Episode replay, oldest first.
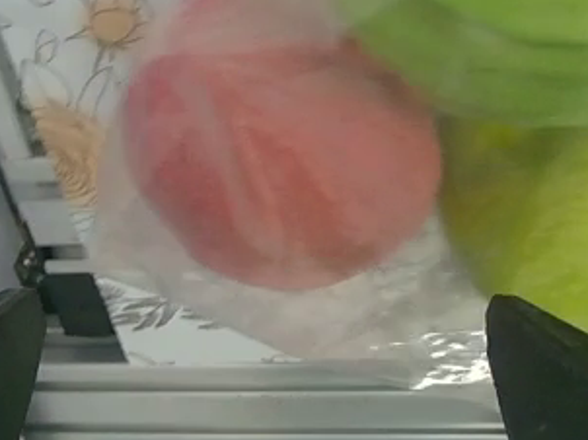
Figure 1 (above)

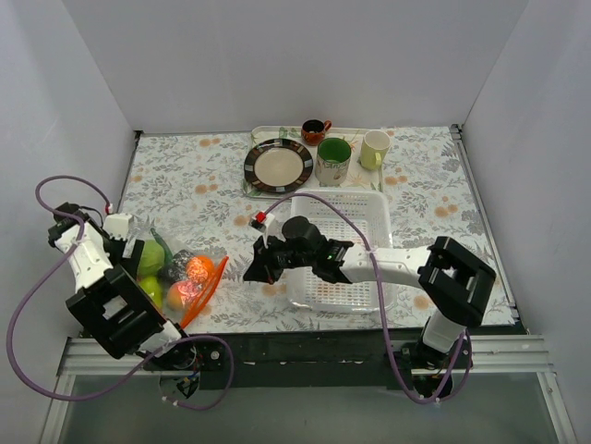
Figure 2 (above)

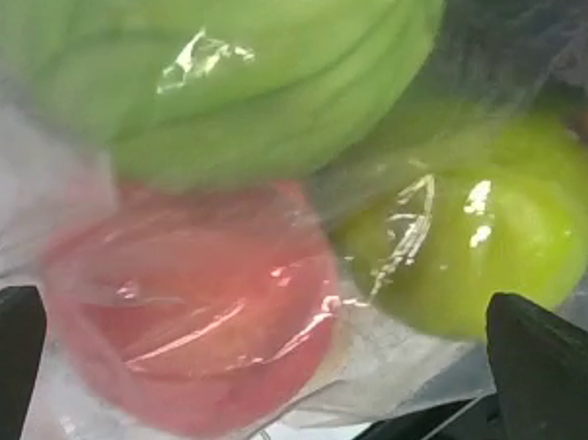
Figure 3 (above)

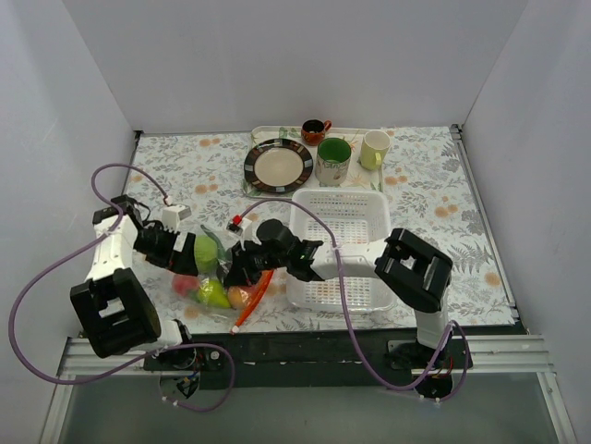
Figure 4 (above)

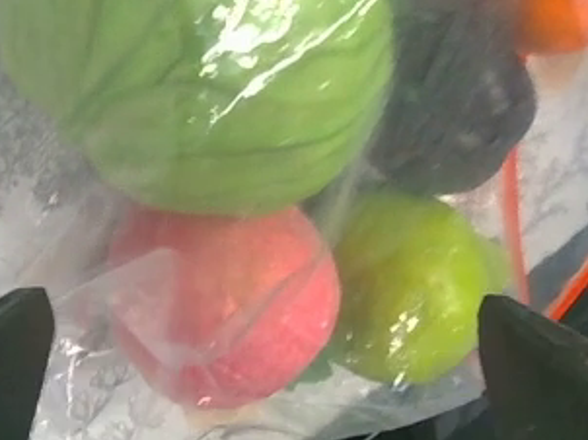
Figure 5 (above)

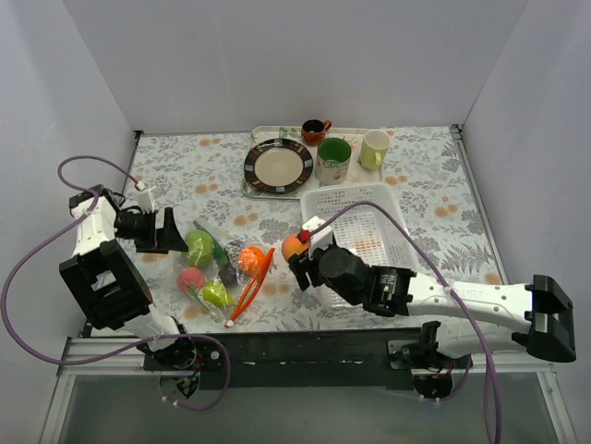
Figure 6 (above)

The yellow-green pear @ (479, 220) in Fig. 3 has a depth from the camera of 0.19m.
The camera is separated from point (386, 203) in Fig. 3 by 0.19m.
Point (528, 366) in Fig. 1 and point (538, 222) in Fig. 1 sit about 0.04m from each other.
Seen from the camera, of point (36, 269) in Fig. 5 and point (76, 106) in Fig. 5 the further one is point (36, 269) in Fig. 5.
